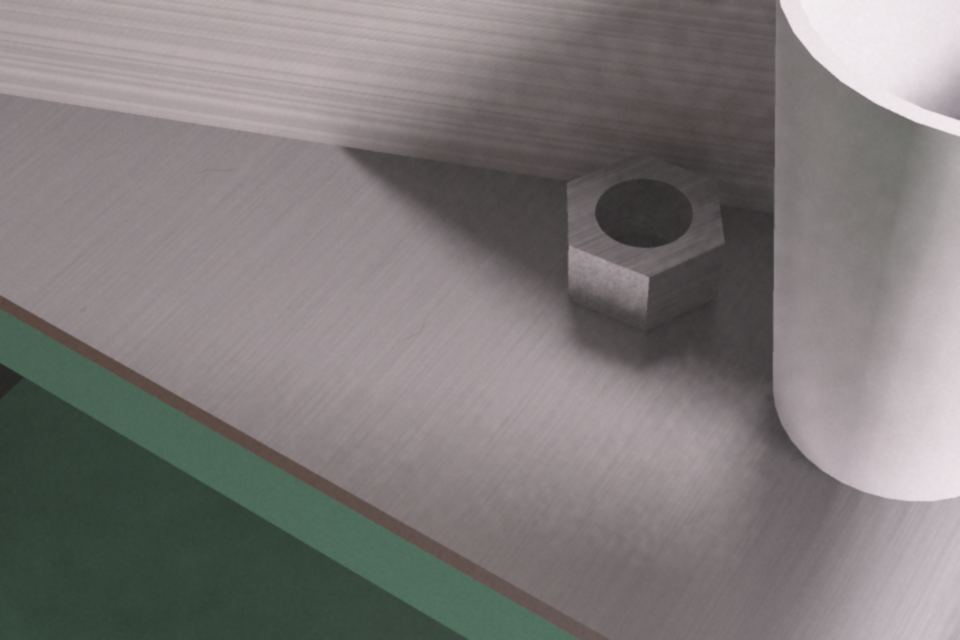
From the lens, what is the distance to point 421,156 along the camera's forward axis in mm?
343

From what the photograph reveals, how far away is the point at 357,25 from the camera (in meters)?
0.32

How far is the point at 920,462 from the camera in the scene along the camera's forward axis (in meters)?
0.26

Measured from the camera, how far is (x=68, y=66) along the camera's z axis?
0.35 meters

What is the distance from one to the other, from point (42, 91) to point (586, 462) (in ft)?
0.57

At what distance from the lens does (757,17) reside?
0.946 ft

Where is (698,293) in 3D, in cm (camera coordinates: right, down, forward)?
(4.6, -0.6, 30.6)

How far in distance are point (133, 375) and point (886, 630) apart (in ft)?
0.52

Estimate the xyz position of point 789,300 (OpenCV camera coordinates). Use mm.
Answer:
(55, -3, 256)

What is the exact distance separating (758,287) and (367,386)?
8.7 cm

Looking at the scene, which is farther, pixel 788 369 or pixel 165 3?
pixel 165 3

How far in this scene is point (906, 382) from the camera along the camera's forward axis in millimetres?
244

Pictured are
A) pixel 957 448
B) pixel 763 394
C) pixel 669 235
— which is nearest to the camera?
pixel 957 448

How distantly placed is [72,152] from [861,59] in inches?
7.48

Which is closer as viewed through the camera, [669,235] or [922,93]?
[922,93]

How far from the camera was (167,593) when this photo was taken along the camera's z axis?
100.2 cm

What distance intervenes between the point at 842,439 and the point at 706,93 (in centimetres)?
8.2

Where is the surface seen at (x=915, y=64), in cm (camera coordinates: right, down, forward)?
(7.9, -4.6, 26.3)

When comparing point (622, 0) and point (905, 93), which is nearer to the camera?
point (905, 93)

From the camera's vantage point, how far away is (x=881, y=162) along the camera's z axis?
208mm

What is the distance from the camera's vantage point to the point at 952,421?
0.25 meters

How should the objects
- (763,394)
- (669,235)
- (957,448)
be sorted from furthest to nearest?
(669,235) > (763,394) > (957,448)

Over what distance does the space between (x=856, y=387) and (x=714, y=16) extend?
0.277 feet
